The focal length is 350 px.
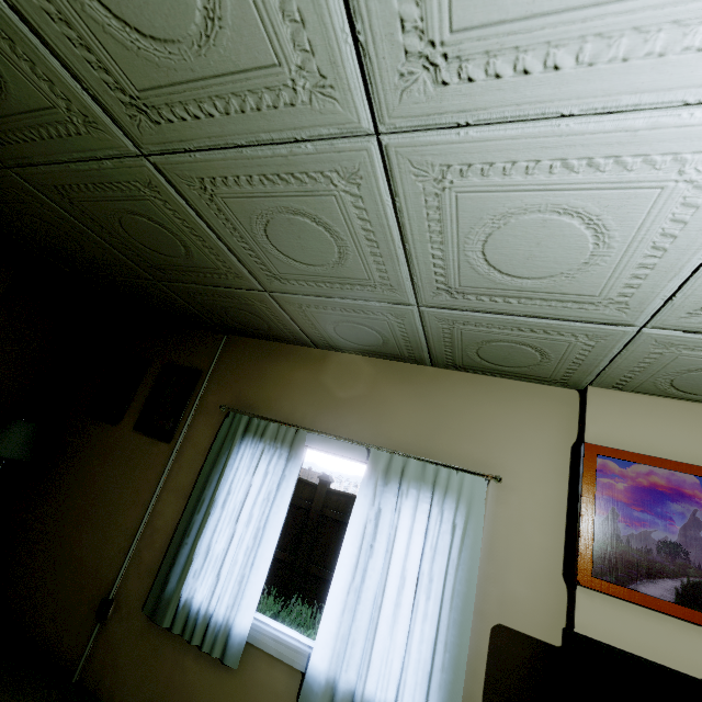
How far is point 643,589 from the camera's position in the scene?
1751 millimetres

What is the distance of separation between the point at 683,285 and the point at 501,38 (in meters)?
1.09

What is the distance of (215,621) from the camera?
93.0 inches

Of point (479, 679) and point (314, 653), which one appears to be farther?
point (314, 653)

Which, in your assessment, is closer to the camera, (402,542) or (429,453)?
(402,542)

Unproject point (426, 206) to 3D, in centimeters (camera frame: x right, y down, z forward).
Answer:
(27, -52, 126)

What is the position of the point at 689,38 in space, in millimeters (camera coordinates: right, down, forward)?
(659, -608, 684)

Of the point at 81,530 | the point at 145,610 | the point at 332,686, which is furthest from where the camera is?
the point at 81,530

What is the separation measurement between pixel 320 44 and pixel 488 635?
9.01 ft

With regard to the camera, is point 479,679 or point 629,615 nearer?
point 629,615

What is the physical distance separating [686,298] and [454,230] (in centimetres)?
90

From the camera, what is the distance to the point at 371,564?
2.24m

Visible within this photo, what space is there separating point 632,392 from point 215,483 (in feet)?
9.75

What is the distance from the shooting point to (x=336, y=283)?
194cm

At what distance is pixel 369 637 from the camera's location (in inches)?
81.5

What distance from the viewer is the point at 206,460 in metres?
2.89

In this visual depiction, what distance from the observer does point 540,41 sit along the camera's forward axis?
749 mm

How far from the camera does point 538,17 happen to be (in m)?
0.72

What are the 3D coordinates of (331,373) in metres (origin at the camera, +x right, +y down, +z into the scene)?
(-0.16, 0.19, 2.94)

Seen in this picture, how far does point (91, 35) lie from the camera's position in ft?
3.34

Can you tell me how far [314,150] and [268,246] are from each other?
0.70 meters

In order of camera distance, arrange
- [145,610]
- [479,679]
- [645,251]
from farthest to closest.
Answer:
[145,610]
[479,679]
[645,251]

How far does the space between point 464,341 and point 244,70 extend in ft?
5.58
